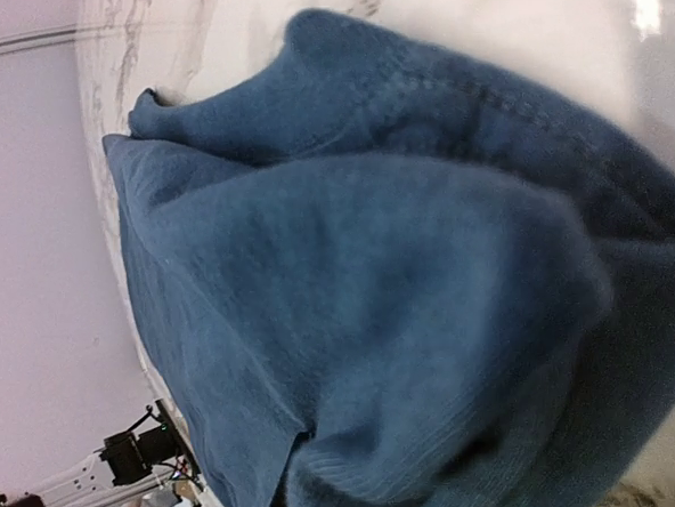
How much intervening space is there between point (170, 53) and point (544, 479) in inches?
7.34

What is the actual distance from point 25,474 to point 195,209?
93.1 cm

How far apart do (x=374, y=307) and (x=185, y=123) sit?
0.094 metres

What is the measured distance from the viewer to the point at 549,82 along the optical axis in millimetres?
44

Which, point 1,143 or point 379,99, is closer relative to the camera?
point 379,99

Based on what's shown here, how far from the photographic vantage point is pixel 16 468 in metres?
0.554

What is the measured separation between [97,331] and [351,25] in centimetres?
81.9

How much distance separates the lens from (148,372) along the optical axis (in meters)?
0.666

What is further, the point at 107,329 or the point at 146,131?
the point at 107,329

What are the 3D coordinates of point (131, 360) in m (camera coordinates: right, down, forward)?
(-0.437, 0.230, 0.740)

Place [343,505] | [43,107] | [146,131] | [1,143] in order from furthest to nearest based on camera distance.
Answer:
[43,107] → [1,143] → [146,131] → [343,505]

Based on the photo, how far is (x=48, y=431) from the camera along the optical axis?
0.611 m

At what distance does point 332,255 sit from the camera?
0.227 feet

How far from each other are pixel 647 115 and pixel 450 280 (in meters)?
0.034

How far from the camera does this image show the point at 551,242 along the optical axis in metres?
0.042

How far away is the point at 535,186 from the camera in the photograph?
47 millimetres

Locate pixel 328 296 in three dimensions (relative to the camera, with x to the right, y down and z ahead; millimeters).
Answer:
(-2, 8, 73)

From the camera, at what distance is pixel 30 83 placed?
55.4 centimetres

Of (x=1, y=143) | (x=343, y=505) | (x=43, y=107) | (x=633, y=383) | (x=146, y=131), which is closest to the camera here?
(x=633, y=383)

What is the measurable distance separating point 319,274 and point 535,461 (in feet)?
0.164

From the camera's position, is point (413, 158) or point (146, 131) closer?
point (413, 158)

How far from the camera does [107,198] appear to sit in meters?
0.452

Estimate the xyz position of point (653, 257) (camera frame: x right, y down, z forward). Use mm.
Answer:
(38, 1, 37)
